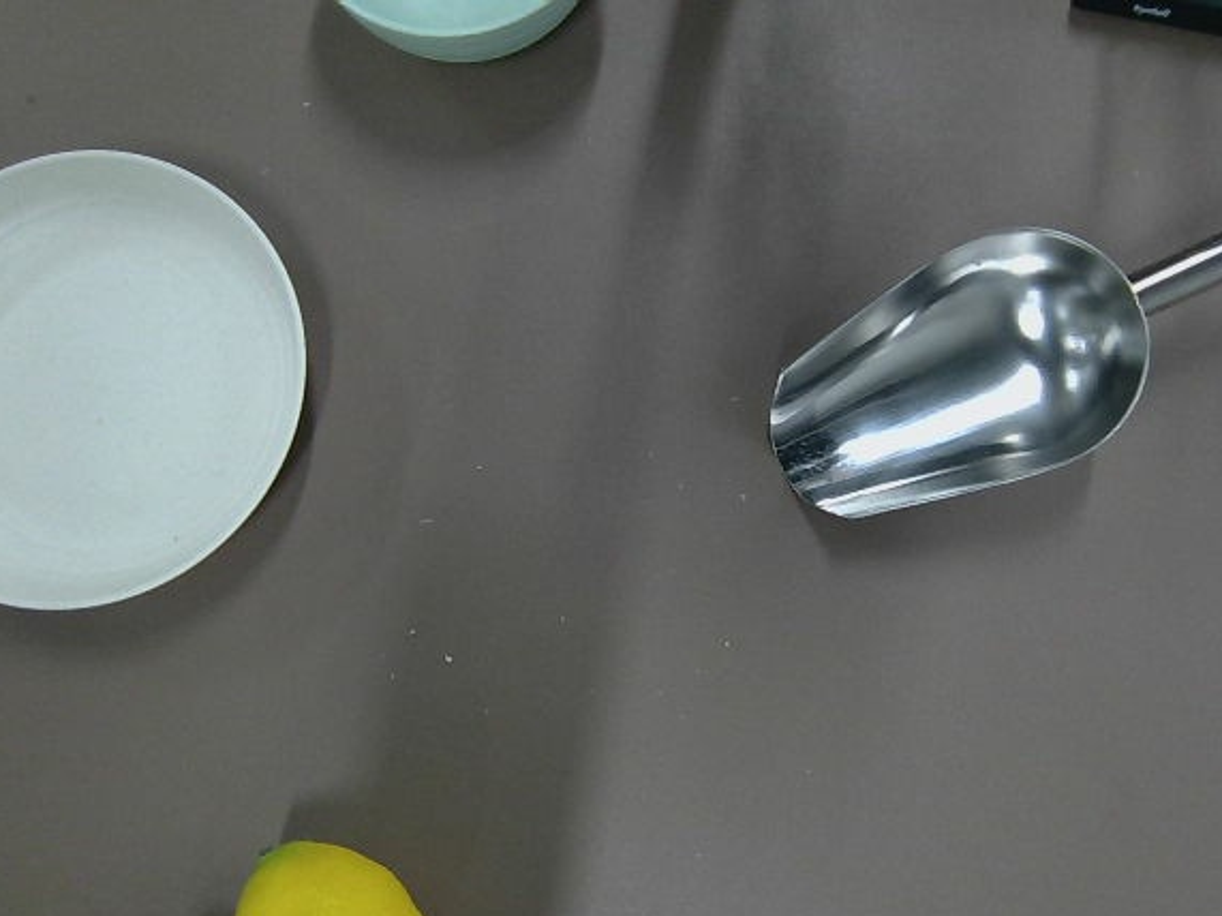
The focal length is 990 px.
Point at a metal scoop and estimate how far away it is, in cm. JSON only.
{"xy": [996, 364], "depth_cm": 39.0}
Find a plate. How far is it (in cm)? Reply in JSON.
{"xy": [131, 330], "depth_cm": 44.3}
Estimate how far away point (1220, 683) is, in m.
0.404
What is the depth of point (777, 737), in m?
0.409
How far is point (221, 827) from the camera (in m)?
0.413
